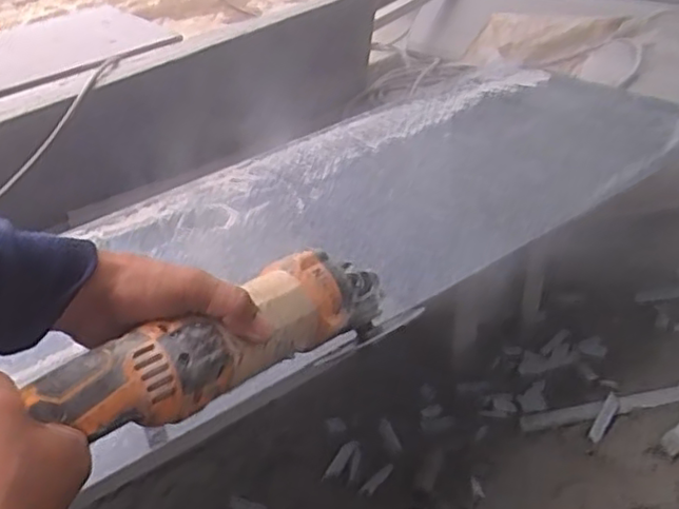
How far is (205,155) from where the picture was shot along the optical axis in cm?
110.5

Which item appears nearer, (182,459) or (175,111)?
(182,459)

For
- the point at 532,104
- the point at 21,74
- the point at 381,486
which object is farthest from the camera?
the point at 21,74

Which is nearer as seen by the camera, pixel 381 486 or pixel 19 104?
pixel 381 486

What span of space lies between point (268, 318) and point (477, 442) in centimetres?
37.7

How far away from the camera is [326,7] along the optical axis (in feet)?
4.430

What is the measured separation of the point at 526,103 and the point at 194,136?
0.517m

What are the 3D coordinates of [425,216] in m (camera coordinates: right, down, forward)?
(0.095, -0.043, 0.789)

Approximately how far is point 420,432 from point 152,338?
16.72 inches

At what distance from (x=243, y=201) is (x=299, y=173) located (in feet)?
0.303

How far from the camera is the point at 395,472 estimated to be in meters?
0.742

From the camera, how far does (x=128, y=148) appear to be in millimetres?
1102

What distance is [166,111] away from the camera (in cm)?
114.3

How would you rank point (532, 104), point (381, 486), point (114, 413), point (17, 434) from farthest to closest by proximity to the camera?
point (532, 104) → point (381, 486) → point (114, 413) → point (17, 434)

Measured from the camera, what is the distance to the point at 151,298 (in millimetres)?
444

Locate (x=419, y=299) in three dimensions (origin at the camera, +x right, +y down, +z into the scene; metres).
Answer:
(0.073, 0.042, 0.663)

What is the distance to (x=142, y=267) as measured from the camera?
44.8 cm

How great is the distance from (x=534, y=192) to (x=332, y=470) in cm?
38.9

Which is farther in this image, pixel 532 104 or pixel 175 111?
pixel 175 111

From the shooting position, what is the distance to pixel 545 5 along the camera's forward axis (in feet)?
5.130

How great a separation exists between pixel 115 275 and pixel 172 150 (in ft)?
2.308

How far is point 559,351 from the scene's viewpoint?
870 millimetres

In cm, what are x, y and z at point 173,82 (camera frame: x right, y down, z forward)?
(-28.7, -29.7, 117.0)
